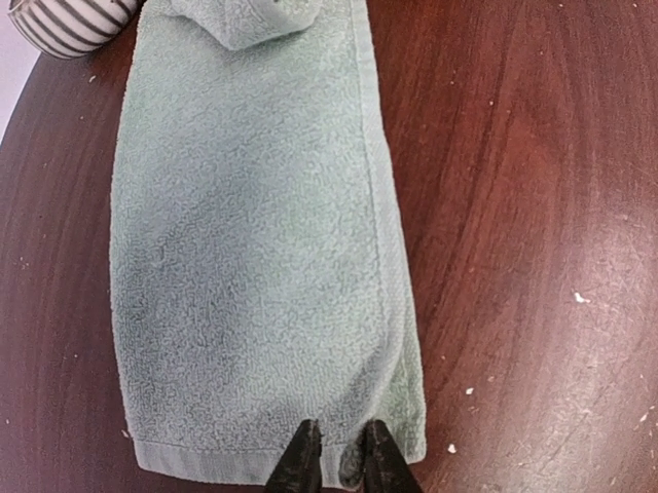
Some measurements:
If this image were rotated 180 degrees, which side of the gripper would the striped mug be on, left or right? Right
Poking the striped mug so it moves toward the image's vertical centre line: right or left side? Left
